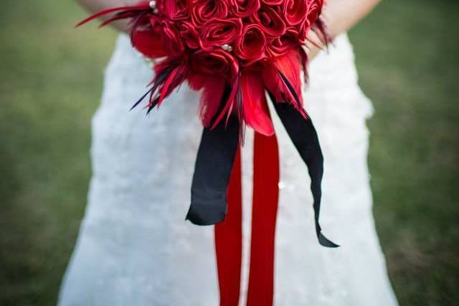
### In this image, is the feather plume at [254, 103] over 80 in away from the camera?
no

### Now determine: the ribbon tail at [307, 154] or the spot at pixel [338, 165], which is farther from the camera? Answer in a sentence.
I'd go with the spot at pixel [338, 165].

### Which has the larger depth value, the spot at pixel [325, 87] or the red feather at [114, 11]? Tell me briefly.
the spot at pixel [325, 87]

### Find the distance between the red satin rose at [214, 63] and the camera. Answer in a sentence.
It's 35.1 in away.

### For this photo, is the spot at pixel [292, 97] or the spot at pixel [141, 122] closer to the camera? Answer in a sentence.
The closer one is the spot at pixel [292, 97].

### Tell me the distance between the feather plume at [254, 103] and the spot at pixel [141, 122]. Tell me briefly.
Close to 11.6 in.

